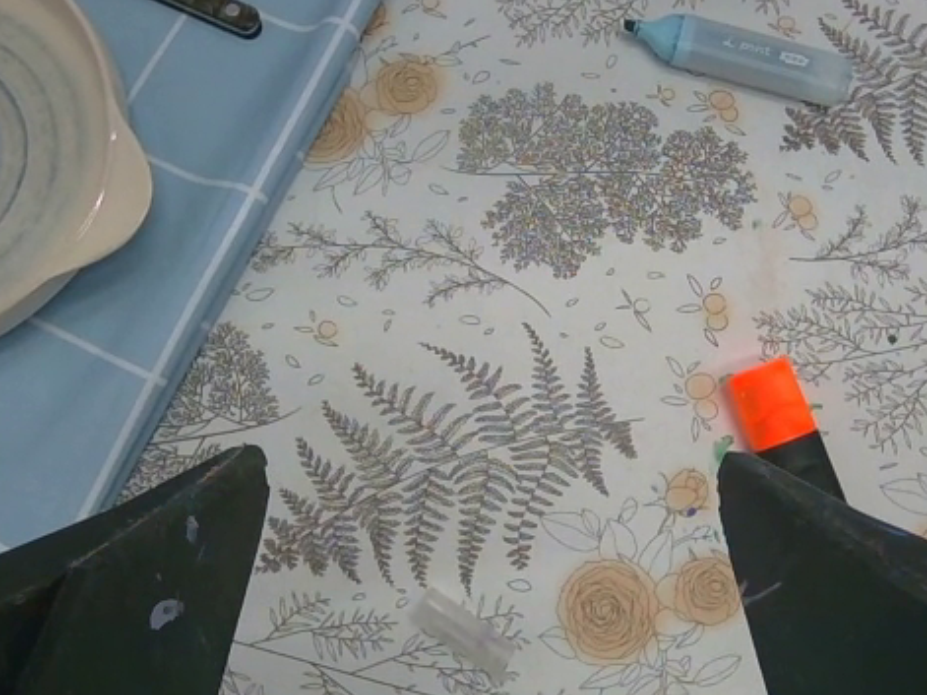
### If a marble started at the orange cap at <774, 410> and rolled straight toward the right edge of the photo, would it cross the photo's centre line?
No.

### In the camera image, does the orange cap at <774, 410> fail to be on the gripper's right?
No.

